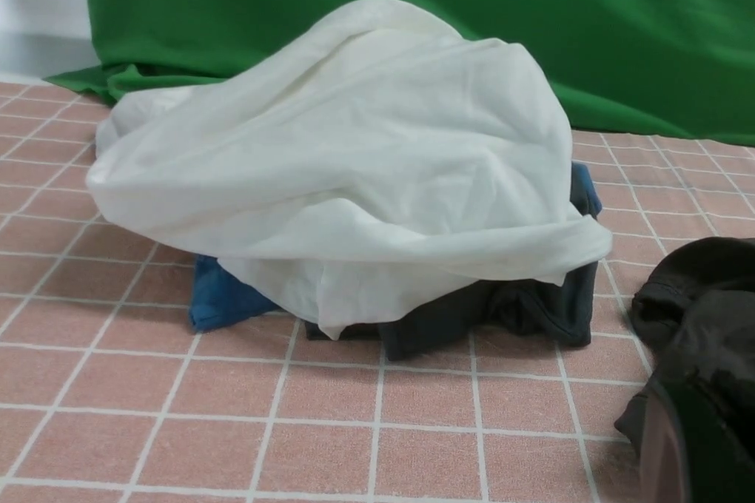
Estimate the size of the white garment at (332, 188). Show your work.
True size ~ 21.7 cm
Edge pixels: (175, 247), (559, 104)
Size in the image = sqrt((559 - 175)**2 + (247 - 104)**2) = 410 px
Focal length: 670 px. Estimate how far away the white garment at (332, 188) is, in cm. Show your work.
Depth = focal length * true size / size in the image = 670 * 21.7 / 410 = 35.5 cm
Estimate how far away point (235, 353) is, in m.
0.34
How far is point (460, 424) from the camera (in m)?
0.31
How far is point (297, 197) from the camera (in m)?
0.33
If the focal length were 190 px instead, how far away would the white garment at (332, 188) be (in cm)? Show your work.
Depth = focal length * true size / size in the image = 190 * 21.7 / 410 = 10.1 cm
